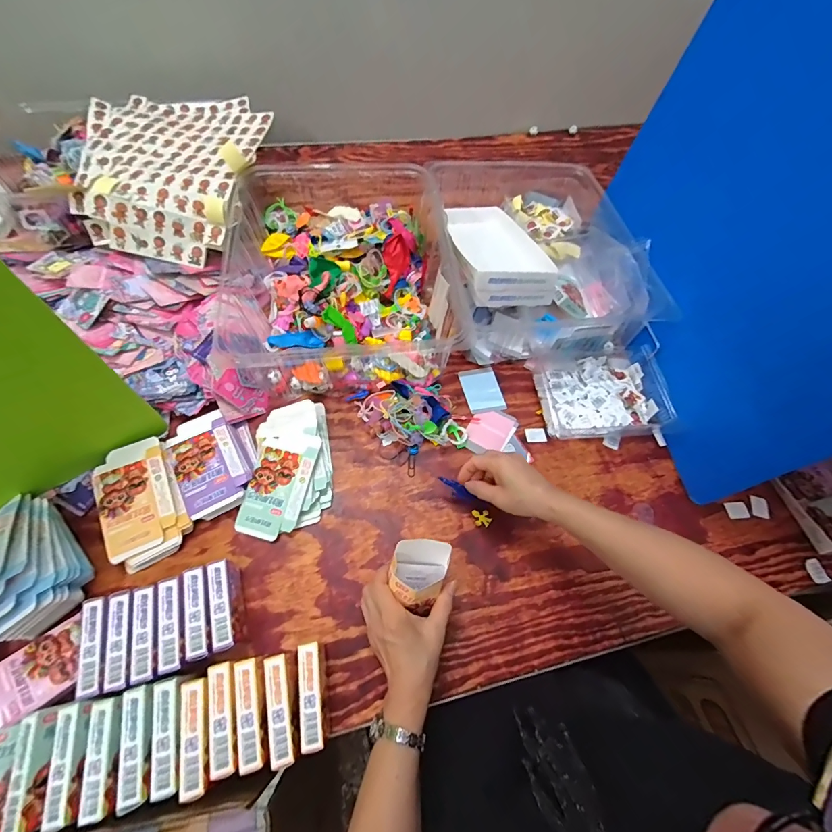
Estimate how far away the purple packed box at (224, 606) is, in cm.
46.2
